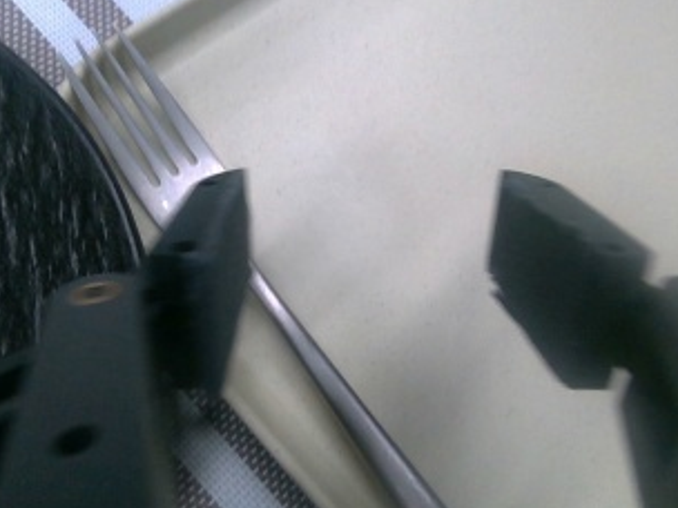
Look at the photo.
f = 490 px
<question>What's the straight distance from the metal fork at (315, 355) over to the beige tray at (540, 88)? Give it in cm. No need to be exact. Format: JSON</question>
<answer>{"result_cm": 12}</answer>
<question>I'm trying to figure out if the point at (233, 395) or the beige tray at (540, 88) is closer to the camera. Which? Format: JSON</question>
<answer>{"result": "point at (233, 395)"}</answer>
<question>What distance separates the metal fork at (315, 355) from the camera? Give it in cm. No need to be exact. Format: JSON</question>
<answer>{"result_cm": 13}</answer>
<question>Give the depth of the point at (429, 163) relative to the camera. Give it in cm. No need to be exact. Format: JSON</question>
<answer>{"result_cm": 15}</answer>
